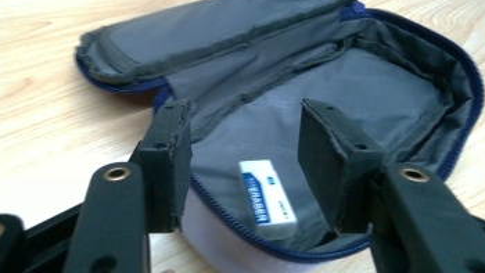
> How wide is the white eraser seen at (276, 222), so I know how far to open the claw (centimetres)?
1.7 cm
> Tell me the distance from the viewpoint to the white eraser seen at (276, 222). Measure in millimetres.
131 mm
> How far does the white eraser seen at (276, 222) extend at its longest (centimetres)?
3.6 cm
